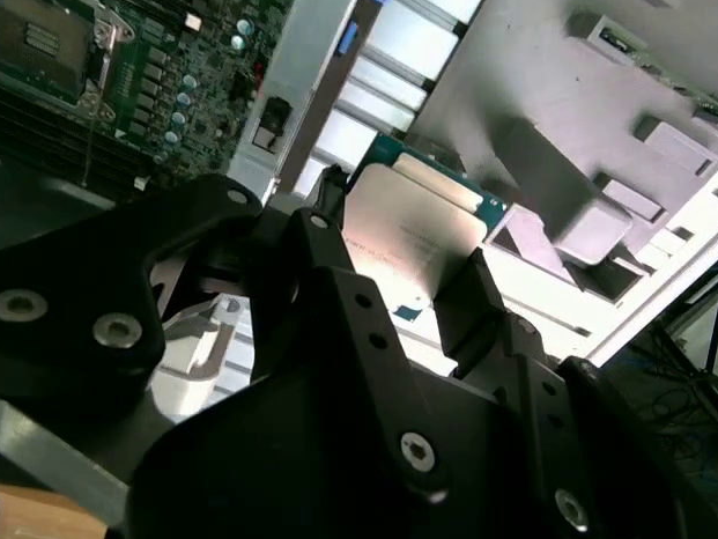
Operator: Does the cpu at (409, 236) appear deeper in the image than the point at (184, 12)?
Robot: no
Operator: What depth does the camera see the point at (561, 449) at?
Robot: Approximately 0.078 meters.
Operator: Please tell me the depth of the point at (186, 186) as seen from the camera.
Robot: It's 0.105 meters away.
